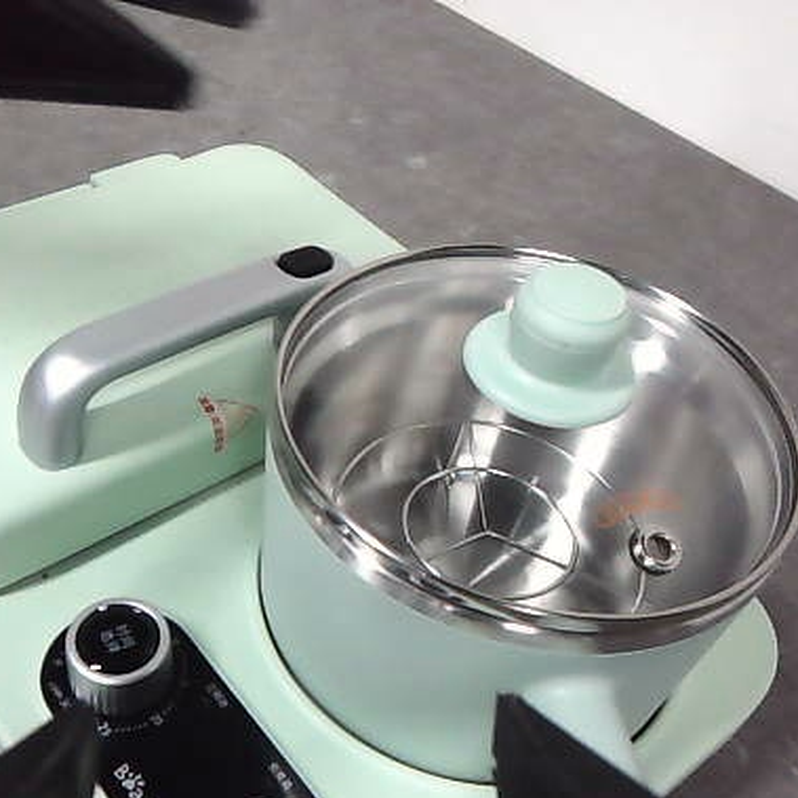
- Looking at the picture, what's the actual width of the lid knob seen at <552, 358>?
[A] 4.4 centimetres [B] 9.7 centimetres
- [A] 4.4 centimetres
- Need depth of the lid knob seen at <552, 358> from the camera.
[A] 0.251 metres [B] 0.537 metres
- [A] 0.251 metres
